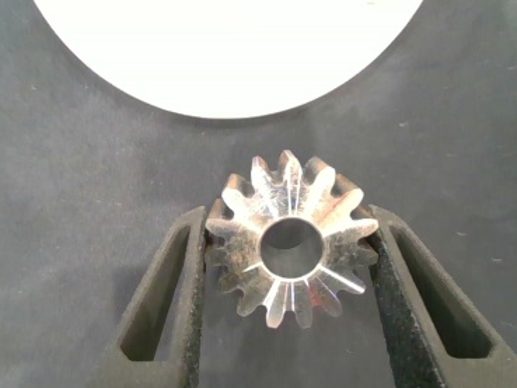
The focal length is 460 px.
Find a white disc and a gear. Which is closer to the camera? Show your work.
White disc: pixel (226, 53), depth ≈ 14.2 cm
Gear: pixel (287, 202), depth ≈ 10.6 cm
Depths: 10.6 < 14.2
Closer: gear
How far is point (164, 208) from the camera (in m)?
0.160
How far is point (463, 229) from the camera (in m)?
0.160
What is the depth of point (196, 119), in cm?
15.3
